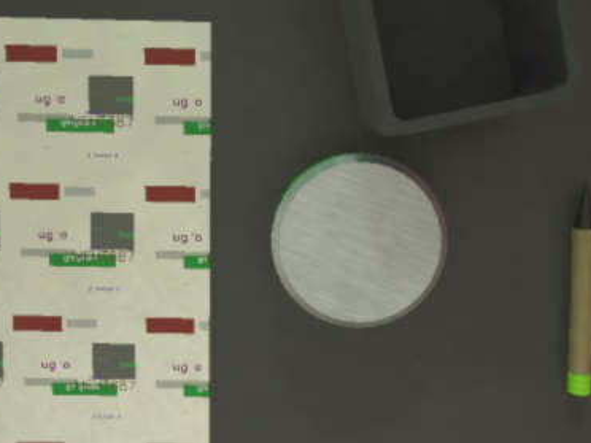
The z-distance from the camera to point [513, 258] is 0.316 m.
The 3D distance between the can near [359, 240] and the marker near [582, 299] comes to 0.127 m.
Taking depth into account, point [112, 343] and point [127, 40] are 0.162 m apart.
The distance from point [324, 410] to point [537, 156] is 0.179 m.
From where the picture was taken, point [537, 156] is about 0.309 m away.
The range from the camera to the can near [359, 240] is 0.280 m.
